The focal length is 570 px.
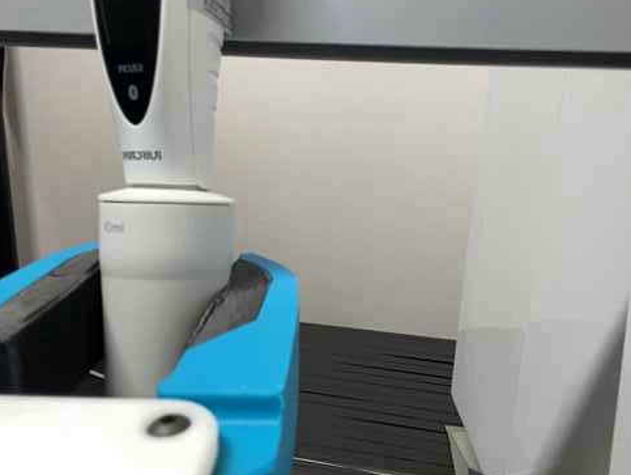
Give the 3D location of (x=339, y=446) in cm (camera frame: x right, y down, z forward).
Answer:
(2.2, 19.0, 52.7)

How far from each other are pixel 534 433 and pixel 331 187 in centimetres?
65.1

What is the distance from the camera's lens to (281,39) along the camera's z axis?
178 millimetres

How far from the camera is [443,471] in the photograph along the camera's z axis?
49.7 centimetres

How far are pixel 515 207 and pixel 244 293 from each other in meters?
0.304

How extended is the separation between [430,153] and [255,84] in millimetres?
309

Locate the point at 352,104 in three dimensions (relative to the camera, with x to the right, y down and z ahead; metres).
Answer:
(0.058, -0.211, 0.890)

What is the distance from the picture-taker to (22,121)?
1.127m

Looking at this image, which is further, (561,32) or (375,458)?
(375,458)

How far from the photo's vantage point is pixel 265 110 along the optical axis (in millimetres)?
940

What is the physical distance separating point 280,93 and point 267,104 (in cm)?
2.9

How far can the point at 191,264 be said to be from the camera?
0.364 ft

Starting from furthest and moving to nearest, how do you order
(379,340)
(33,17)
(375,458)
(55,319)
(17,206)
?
(17,206), (379,340), (375,458), (33,17), (55,319)

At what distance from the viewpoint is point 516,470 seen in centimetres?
35.1

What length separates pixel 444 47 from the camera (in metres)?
0.164

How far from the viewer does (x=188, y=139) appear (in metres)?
0.114

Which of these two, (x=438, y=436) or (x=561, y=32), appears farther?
(x=438, y=436)

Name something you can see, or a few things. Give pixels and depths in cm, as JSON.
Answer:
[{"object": "white barrel", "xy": [163, 258], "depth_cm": 10.9}]
